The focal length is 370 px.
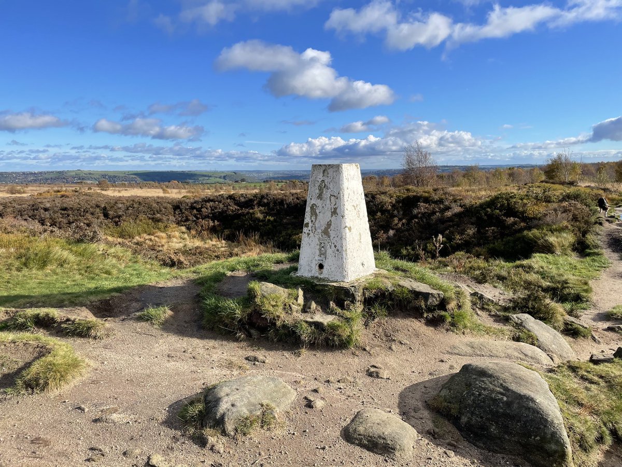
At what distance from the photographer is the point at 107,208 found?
22703 mm

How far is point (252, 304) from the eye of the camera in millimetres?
6176

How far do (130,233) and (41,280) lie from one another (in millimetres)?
11549

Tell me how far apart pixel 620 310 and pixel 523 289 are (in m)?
1.92

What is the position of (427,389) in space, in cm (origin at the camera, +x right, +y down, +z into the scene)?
(150, 200, 473)

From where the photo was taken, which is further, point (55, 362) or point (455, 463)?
point (55, 362)

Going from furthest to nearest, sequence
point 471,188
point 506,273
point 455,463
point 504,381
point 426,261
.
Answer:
point 471,188 > point 426,261 > point 506,273 > point 504,381 > point 455,463

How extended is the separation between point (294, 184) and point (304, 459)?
117ft

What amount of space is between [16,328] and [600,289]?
12928 mm

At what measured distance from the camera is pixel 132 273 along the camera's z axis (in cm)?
1049

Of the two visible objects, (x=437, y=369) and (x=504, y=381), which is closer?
(x=504, y=381)

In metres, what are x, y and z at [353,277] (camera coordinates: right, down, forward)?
(0.78, 0.80, 6.72)

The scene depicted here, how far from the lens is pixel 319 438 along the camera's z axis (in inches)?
142

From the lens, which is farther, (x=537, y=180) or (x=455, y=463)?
(x=537, y=180)

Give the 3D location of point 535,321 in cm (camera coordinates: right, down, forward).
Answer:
(440, 172, 720)

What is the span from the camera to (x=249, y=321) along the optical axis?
612 cm

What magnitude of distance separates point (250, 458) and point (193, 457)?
497mm

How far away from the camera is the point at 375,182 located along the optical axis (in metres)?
41.4

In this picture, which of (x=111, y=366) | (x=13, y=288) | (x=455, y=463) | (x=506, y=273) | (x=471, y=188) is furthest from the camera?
(x=471, y=188)

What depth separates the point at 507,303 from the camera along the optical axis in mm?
8273

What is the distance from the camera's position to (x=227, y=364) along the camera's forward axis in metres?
5.12

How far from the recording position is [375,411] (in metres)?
4.02

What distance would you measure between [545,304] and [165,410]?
25.2ft
